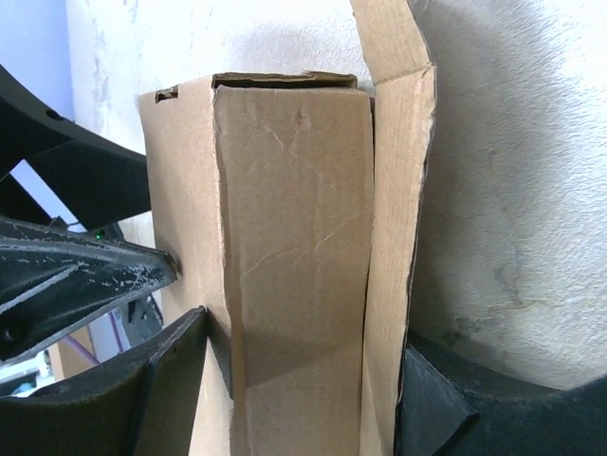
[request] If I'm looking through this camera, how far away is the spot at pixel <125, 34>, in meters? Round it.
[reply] 0.35 meters
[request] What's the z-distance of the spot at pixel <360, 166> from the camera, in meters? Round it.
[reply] 0.12 meters
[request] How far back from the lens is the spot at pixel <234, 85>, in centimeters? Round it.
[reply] 11 centimeters
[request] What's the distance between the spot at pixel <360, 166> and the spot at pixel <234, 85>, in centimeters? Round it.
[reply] 4 centimeters
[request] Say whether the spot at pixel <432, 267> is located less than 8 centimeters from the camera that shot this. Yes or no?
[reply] no
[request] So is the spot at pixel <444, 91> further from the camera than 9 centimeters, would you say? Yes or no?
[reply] yes
